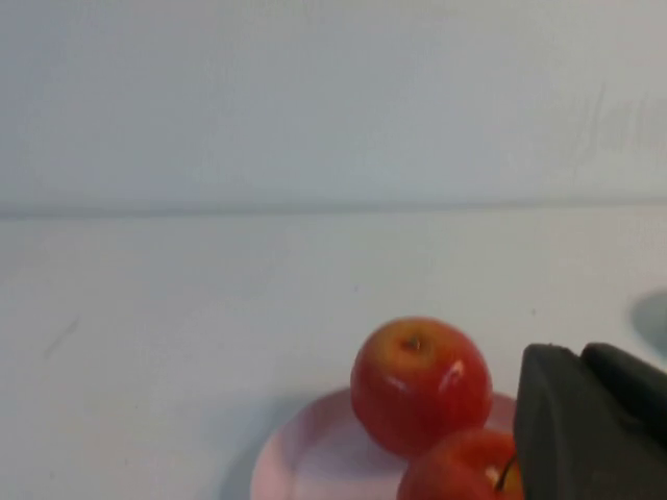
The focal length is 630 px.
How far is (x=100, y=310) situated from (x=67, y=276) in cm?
9.1

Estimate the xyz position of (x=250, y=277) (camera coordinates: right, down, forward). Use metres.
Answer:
(-0.075, 0.018, 0.602)

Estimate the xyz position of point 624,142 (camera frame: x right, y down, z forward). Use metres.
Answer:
(0.339, -0.134, 0.729)

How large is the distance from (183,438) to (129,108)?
16.75 inches

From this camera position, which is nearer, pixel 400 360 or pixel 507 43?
pixel 400 360

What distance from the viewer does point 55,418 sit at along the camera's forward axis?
0.412 metres

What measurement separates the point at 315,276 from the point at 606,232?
1.080 feet

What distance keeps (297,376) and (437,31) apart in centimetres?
41.1

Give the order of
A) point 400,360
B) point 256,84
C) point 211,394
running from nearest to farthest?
1. point 400,360
2. point 211,394
3. point 256,84

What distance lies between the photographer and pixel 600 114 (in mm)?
712

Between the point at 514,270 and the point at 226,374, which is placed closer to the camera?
the point at 226,374

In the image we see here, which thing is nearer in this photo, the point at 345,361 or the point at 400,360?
the point at 400,360

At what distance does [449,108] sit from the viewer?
702 millimetres

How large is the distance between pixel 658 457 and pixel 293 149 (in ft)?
2.188

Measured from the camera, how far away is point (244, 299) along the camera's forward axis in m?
0.561

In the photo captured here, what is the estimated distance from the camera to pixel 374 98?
0.694 m

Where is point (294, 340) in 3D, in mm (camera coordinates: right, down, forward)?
(-28, 65, 495)

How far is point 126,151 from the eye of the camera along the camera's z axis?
712 millimetres

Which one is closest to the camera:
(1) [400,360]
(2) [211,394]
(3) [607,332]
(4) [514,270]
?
(1) [400,360]

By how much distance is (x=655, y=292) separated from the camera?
55.4cm

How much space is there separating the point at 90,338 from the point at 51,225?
0.298 metres

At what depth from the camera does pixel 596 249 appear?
648 mm

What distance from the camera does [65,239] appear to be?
0.710 meters
